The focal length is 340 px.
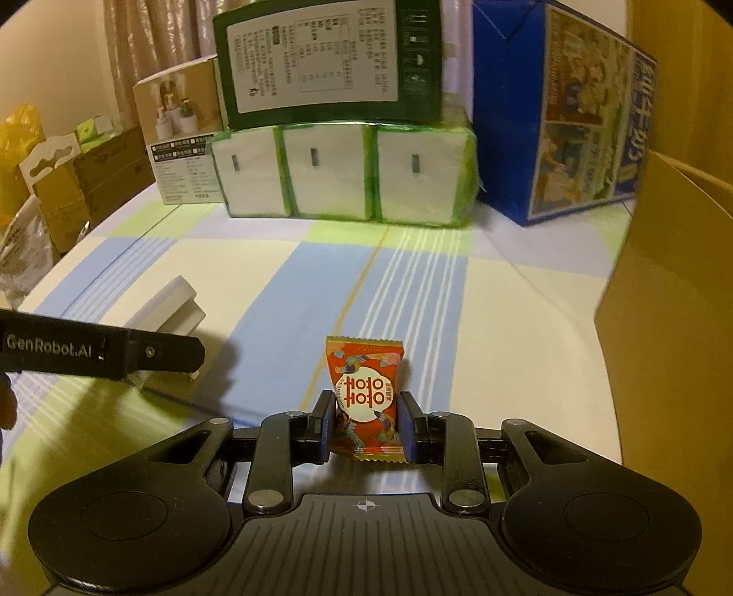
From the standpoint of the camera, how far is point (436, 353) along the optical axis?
0.663 feet

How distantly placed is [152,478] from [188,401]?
145mm

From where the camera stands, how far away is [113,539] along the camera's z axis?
3.6cm

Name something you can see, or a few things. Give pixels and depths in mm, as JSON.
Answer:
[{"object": "red candy packet", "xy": [365, 396], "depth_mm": 142}]

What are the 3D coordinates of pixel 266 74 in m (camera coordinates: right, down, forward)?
(-0.088, -0.213, 0.237)

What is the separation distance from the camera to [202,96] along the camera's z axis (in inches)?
11.19

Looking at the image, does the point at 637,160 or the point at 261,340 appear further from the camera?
the point at 637,160

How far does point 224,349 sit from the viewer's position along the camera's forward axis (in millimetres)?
213

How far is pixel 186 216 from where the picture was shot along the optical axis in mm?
364

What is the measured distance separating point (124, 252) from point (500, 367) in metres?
0.395

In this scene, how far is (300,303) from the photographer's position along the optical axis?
24.1 cm

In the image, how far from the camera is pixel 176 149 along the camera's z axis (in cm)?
33.5

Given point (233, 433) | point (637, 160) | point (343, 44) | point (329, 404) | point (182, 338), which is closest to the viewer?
point (233, 433)

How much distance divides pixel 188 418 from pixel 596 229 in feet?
1.342

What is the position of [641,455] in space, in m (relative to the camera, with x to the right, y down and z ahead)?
(0.135, 0.068, 0.118)

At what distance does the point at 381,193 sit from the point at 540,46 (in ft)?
0.657

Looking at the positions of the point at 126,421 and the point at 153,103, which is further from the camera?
the point at 153,103

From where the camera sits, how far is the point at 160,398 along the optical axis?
0.606ft
